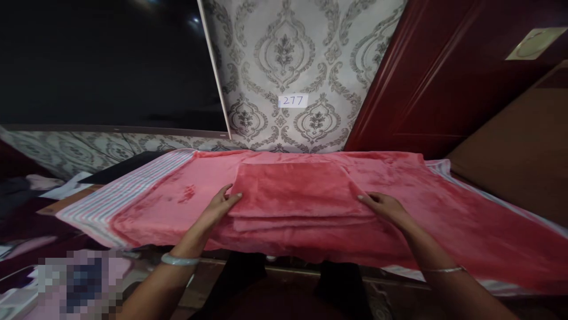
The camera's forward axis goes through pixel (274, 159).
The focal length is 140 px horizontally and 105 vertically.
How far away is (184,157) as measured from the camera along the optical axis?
74.4cm

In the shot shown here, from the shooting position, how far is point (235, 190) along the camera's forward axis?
0.43 meters

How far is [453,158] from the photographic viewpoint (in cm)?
70.3

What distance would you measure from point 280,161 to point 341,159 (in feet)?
1.02

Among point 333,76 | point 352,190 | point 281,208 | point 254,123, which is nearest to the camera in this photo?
point 281,208

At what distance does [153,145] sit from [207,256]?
94.4cm

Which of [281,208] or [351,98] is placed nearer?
[281,208]

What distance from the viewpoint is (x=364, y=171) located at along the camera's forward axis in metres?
0.64

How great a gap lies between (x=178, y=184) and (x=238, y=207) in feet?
1.04

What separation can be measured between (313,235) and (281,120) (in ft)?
2.01

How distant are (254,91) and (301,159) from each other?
1.503 feet

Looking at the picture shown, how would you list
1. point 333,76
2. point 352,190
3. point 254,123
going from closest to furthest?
point 352,190
point 333,76
point 254,123

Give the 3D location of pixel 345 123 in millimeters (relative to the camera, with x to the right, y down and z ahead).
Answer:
(344, -231, 685)

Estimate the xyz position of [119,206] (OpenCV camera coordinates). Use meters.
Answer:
(-0.513, 0.201, 0.479)

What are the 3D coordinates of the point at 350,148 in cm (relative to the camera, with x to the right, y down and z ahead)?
(41.2, -8.1, 76.5)

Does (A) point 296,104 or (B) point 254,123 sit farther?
(B) point 254,123

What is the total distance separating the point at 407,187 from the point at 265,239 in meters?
0.58

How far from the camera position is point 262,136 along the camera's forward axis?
0.78 m

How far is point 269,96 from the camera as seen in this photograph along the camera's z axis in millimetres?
625

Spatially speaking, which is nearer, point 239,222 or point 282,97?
point 239,222

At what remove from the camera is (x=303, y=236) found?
363 millimetres

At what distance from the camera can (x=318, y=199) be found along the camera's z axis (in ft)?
1.29

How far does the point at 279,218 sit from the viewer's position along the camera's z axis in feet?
1.22
